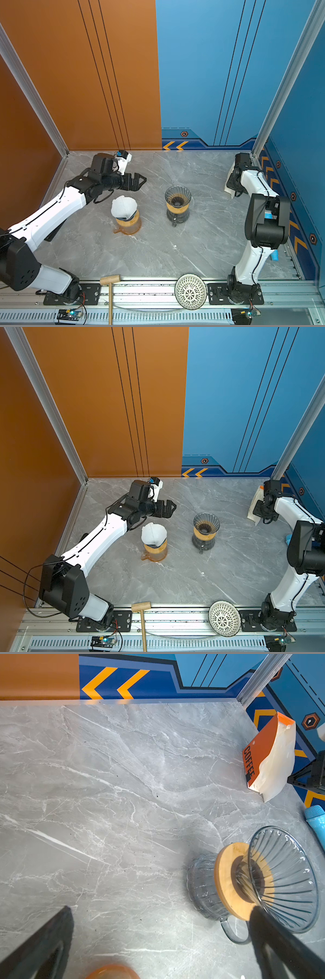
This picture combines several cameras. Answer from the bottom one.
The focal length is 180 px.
> pixel (37,821) or pixel (5,939) nearer to camera
Return JSON.
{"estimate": "pixel (5,939)"}
> the camera and pixel (132,860) more than 160 millimetres apart? Return JSON.
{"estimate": true}
> Depth to pixel (302,748), please. In millimetres, please. Return JSON.
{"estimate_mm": 595}
> What's the front-to-back distance from pixel (13,837) to pixel (250,736), relative to the camera (millimetres)? Return JSON.
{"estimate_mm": 328}
> distance from camera to pixel (49,935) (millimetres)? Return JSON.
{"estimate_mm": 75}
